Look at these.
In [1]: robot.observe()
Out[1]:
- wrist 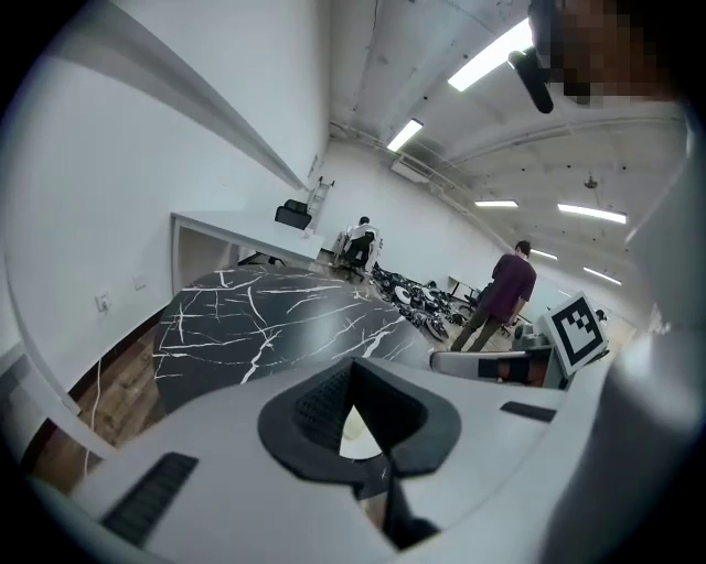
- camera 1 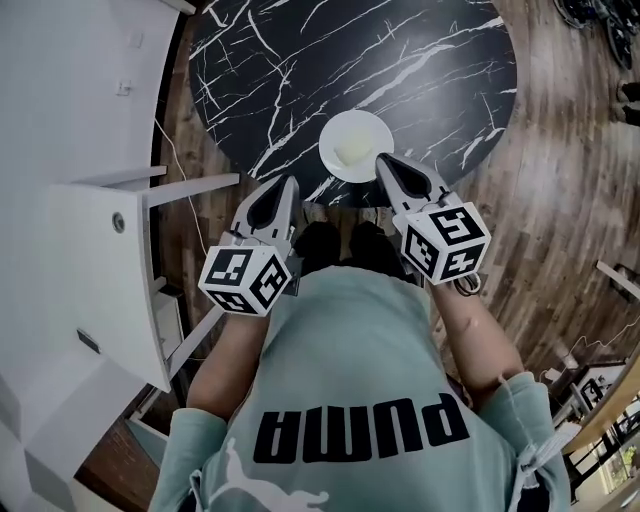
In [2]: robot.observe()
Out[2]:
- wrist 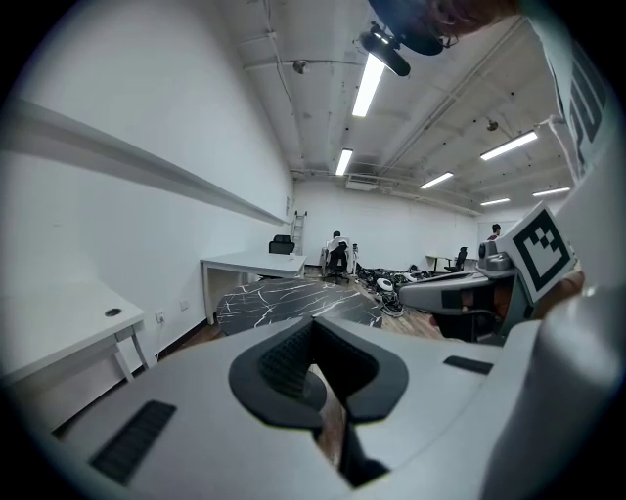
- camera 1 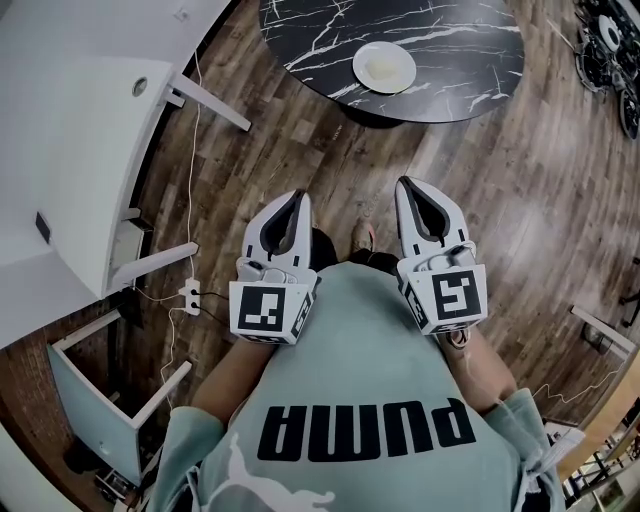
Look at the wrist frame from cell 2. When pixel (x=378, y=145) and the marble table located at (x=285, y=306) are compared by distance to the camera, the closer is the marble table located at (x=285, y=306).
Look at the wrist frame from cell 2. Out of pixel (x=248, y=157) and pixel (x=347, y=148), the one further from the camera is pixel (x=347, y=148).
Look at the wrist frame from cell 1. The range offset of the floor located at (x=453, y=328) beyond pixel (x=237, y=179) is 5.4 feet.
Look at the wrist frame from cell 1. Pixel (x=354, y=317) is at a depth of 1.8 feet.
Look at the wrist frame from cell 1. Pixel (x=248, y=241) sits 2.7 feet from the camera.
